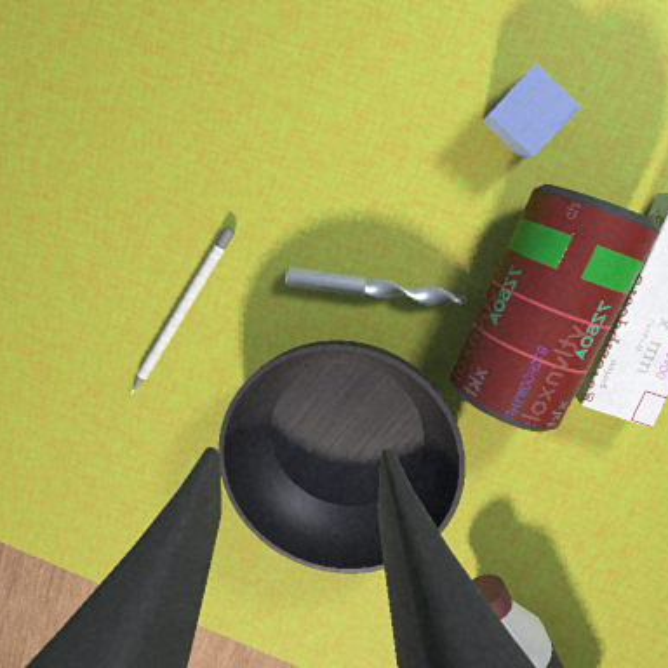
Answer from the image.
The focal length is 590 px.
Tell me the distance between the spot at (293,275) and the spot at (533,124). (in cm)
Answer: 16 cm
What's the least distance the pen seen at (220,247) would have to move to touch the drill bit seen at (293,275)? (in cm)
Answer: 4 cm
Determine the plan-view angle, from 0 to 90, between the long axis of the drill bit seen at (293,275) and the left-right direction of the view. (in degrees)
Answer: 7 deg
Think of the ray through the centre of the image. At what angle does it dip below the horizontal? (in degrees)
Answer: 74 deg
